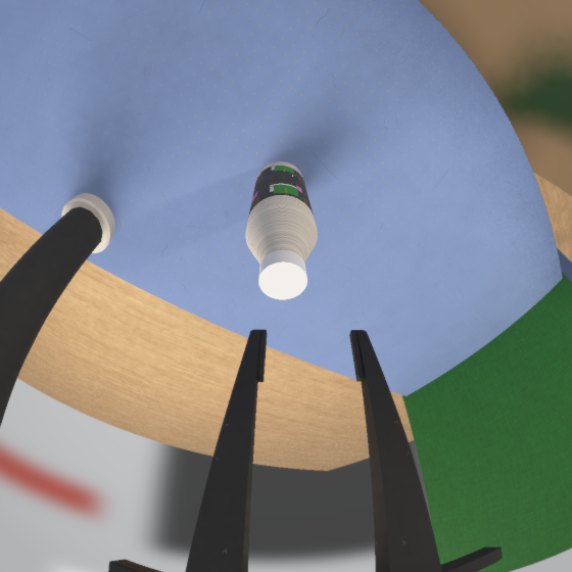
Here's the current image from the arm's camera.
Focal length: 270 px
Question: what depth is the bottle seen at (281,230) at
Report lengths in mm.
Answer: Approximately 179 mm.

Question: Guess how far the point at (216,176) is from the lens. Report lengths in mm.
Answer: 293 mm.

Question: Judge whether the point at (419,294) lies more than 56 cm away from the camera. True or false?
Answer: False

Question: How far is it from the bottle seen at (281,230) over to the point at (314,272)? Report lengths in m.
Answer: About 0.217 m.

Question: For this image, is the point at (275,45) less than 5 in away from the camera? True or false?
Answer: False

